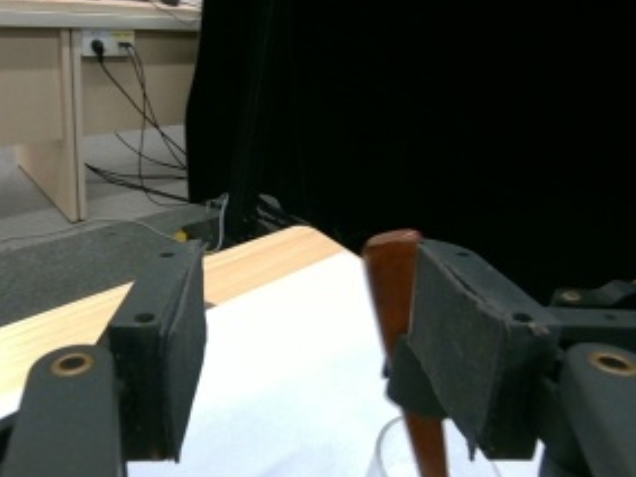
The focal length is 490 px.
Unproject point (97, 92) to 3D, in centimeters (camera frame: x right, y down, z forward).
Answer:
(-72.5, -47.9, 153.1)

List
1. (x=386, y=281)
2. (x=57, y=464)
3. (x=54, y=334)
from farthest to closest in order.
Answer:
(x=54, y=334)
(x=386, y=281)
(x=57, y=464)

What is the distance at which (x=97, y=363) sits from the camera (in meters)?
0.06

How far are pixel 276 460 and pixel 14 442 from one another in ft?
1.11

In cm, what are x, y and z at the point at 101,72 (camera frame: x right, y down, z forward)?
(-69.7, -53.6, 150.6)

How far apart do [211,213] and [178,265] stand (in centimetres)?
188.7

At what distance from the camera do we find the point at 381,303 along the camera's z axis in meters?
0.14

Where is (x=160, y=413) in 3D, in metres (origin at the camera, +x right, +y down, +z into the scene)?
(-0.025, 0.027, 0.073)

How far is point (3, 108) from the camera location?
4.430 ft

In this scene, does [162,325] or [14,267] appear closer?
[162,325]

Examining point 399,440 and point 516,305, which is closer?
point 516,305

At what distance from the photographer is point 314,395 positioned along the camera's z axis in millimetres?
418

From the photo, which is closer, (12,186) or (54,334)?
(54,334)

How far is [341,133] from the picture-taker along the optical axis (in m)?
1.42

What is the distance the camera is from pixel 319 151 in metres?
1.48

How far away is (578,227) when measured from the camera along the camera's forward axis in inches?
43.31

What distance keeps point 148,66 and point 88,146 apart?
2.705ft

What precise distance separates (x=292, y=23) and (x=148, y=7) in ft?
1.68

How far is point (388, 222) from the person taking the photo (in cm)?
142.0

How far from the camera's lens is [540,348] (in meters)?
0.07

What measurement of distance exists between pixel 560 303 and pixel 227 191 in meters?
1.61

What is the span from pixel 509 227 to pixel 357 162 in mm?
450

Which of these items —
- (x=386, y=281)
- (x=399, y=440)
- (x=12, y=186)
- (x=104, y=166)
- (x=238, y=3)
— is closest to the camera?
(x=386, y=281)
